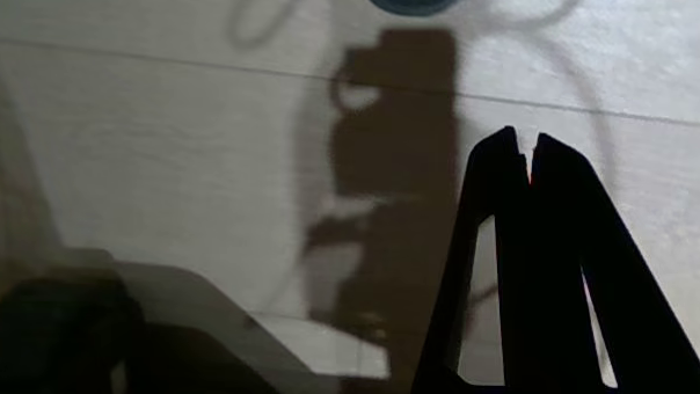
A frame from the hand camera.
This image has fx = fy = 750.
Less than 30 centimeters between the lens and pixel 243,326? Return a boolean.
False
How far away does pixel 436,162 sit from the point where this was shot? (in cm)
It's 53.4 centimeters away.
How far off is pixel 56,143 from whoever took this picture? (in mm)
591 millimeters or so.
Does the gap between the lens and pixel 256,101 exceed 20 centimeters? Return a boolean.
True
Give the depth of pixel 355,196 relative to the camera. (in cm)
Looks like 55.7 centimeters.
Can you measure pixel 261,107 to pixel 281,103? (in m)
About 0.015 meters.
